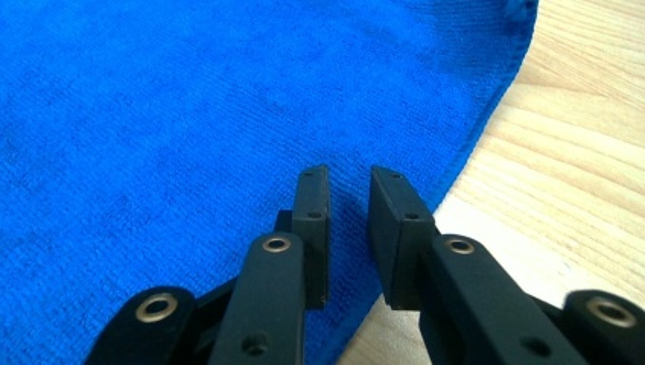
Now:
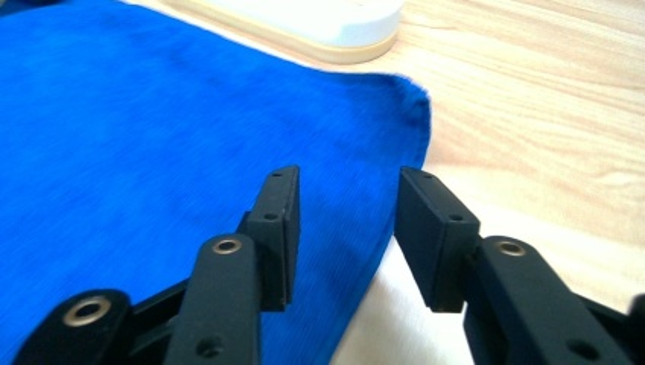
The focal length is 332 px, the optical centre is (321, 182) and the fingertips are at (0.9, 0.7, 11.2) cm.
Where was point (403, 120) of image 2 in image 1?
[501, 28]
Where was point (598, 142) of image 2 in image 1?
out of view
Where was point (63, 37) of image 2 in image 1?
out of view
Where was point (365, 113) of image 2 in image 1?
[454, 26]
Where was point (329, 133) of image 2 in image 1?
[412, 45]
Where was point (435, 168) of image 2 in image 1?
[519, 87]
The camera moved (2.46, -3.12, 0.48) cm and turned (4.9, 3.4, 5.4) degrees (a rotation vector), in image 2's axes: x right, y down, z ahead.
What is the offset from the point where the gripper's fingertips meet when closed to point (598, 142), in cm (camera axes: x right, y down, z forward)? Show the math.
In image 1: out of view, so can't triangulate
Depth: about 16.1 cm
Right of the camera: about 13.6 cm
Down from the camera: about -2.0 cm
From the fingertips = (right, down, depth) - fingertips = (13.6, -2.0, 16.1) - (0.9, 0.7, 11.2) = (12.7, -2.7, 4.9) cm
Between the fingers? no
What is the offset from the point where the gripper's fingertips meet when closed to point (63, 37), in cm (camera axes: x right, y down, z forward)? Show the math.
In image 1: out of view, so can't triangulate
Depth: about 19.9 cm
Right of the camera: about -15.7 cm
Down from the camera: about -8.8 cm
From the fingertips = (right, down, depth) - fingertips = (-15.7, -8.8, 19.9) - (0.9, 0.7, 11.2) = (-16.6, -9.5, 8.7) cm
Between the fingers? no
